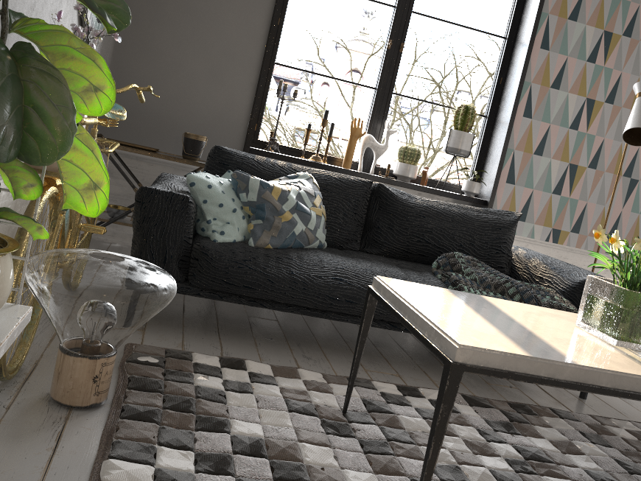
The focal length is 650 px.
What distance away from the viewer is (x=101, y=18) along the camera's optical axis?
3.81 ft

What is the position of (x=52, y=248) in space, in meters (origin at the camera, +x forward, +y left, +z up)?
(2.02, 0.83, -0.02)

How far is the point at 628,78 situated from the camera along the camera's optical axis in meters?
4.75

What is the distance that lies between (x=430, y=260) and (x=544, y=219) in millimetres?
1738

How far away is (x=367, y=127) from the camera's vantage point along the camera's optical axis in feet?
15.2

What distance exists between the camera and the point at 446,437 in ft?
7.52

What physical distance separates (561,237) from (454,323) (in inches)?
135

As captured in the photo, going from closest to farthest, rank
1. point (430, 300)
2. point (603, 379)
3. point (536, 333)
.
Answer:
point (603, 379), point (536, 333), point (430, 300)

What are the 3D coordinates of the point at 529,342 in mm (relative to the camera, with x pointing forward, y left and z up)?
(1750, -552, -270)

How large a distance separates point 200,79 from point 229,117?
1.01ft

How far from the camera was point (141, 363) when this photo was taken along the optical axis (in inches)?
90.0

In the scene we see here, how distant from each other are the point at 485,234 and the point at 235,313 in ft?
4.52

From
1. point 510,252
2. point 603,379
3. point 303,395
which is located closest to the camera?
point 603,379

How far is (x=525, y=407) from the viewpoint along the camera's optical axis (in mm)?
2801

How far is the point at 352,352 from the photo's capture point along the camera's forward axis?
3072 millimetres

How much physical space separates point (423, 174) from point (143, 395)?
9.91 ft

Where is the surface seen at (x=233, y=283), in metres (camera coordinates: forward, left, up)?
(2.68, 0.36, -0.18)

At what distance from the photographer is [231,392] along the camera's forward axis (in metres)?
2.23

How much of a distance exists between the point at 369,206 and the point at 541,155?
1863 mm

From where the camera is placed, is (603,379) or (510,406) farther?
(510,406)

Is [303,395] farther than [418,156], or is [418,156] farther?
[418,156]

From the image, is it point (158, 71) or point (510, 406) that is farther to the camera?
point (158, 71)

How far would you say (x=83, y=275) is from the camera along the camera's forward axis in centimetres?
174
